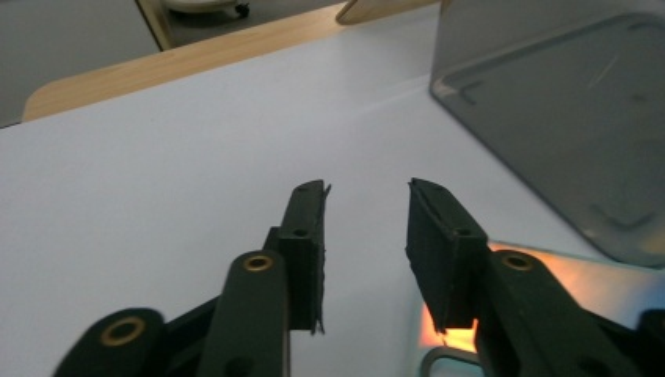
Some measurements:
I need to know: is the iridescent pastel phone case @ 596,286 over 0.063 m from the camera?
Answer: Yes.
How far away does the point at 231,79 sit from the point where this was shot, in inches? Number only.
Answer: 10.4
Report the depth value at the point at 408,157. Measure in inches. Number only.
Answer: 7.9
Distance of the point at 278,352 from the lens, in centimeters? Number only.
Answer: 5.2
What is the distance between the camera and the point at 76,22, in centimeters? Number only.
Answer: 101.5
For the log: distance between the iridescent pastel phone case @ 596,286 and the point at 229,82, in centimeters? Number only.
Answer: 25.7
